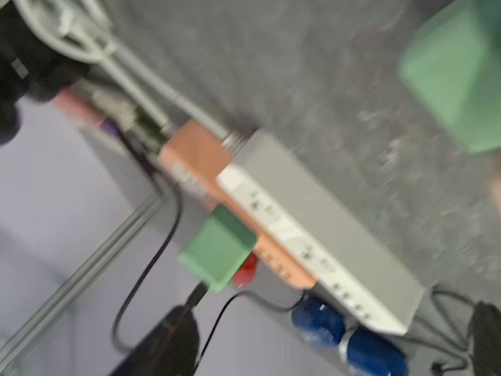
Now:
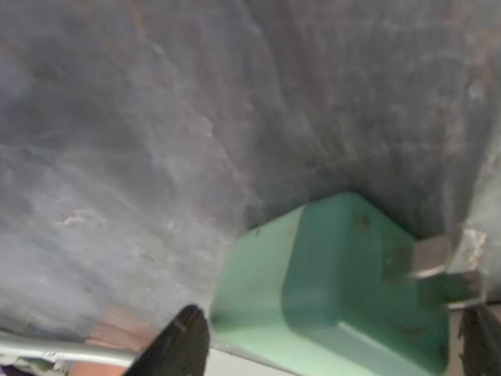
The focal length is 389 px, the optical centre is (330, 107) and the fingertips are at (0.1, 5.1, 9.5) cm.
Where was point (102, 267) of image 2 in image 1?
[246, 22]
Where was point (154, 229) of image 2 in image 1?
out of view
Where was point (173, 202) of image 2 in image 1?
out of view
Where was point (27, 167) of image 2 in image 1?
out of view
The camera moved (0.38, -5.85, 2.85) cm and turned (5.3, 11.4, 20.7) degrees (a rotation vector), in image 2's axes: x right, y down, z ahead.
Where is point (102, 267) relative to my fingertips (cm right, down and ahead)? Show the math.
In image 1: (246, 22)
Lens distortion: small, but non-square pixels can throw off triangulation
Depth ~ 15.9 cm
Right of the camera ~ -9.4 cm
Down from the camera ~ 6.1 cm
Offset = (right, down, depth) - fingertips = (-9.4, 6.1, 15.9) - (0.1, 5.1, 9.5) = (-9.5, 1.0, 6.4) cm
Between the fingers? no
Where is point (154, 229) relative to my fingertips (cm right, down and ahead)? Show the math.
In image 1: out of view, so can't triangulate
Depth ~ 12.4 cm
Right of the camera ~ -5.6 cm
Down from the camera ~ 3.6 cm
Offset = (right, down, depth) - fingertips = (-5.6, 3.6, 12.4) - (0.1, 5.1, 9.5) = (-5.7, -1.5, 2.9) cm
Between the fingers? no
